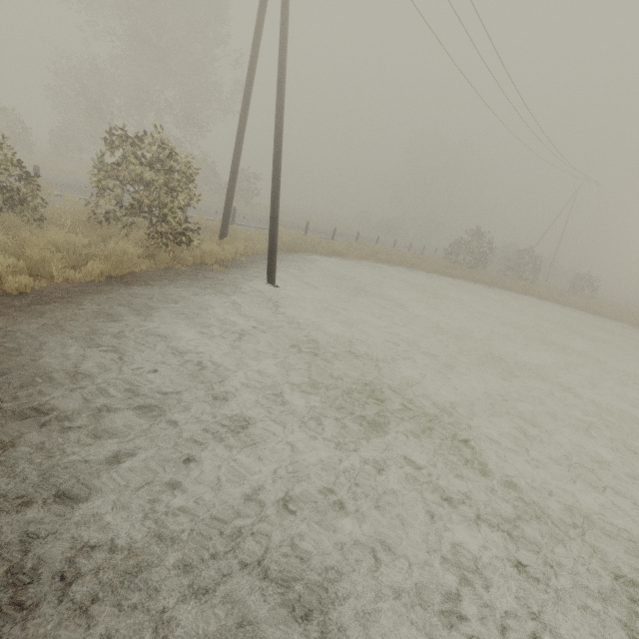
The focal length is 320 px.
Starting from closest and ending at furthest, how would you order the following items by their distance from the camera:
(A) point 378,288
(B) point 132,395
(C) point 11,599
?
1. (C) point 11,599
2. (B) point 132,395
3. (A) point 378,288

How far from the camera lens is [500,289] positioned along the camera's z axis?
23859 mm

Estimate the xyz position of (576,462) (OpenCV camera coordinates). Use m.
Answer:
(4.15, 2.31, 5.16)

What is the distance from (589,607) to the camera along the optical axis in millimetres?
2949

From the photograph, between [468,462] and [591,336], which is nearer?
[468,462]

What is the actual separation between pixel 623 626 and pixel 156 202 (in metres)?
10.2

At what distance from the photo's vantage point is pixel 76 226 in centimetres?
855

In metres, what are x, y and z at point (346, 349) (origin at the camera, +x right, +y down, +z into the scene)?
(0.58, 0.65, 6.80)

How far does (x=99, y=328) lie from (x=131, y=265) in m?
2.79

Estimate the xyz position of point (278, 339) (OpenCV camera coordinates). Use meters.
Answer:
(-0.82, 0.40, 6.31)

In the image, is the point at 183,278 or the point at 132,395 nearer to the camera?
the point at 132,395

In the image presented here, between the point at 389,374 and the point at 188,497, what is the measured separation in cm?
429

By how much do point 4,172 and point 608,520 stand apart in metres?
12.5

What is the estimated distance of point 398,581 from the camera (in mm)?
2693

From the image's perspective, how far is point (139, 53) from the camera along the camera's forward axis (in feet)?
73.5

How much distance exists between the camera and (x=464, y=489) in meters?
3.92

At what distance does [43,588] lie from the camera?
79.9 inches

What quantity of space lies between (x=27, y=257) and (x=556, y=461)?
990 centimetres

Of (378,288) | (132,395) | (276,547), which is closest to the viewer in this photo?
(276,547)

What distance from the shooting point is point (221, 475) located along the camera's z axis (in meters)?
3.15

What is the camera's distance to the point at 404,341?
8.23 meters

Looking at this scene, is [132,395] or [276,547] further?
[132,395]
